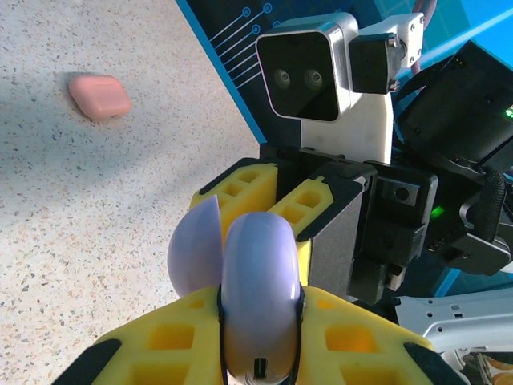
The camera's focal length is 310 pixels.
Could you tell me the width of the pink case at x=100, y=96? 5.2cm.
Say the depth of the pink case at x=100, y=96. 30.3cm.
